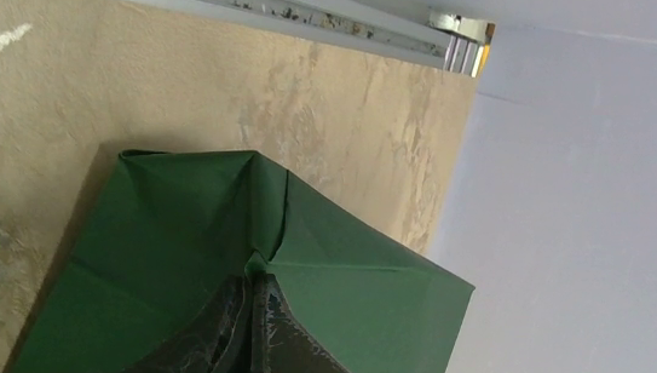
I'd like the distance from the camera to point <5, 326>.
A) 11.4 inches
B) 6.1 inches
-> B
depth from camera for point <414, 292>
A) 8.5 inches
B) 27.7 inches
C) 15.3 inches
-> A
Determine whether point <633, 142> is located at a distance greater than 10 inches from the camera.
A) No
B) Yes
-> B
